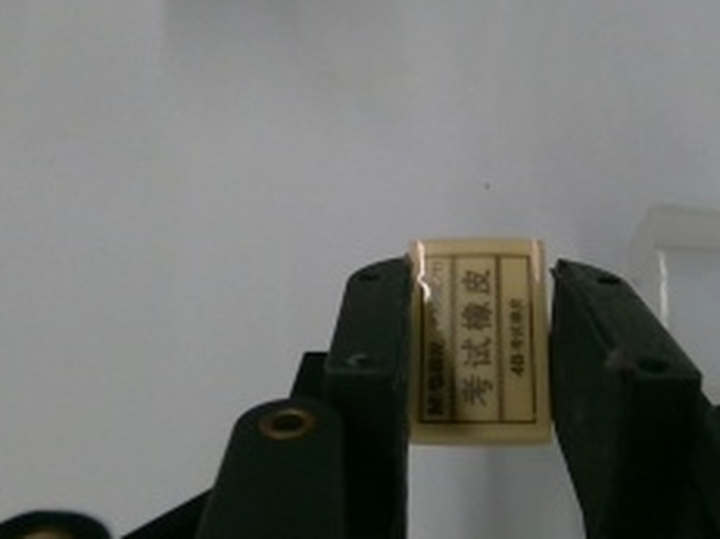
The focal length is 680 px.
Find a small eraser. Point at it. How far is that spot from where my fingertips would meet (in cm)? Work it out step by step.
Where the fingertips would meet: at (467, 304), depth ≈ 11.2 cm
Small eraser: at (481, 403), depth ≈ 8.7 cm
Ahead = object depth - fingertip depth = 8.7 - 11.2 = -2.5 cm
Right of the fingertips ≈ 0.0 cm
Down from the fingertips ≈ 1.1 cm
Total distance = sqrt(ahead^2 + right^2 + down^2) = sqrt((-2.5)^2 + 0.0^2 + 1.1^2) = 2.7 cm
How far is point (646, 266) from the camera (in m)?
0.173
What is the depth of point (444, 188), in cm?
18.3
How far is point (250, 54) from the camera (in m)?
0.201
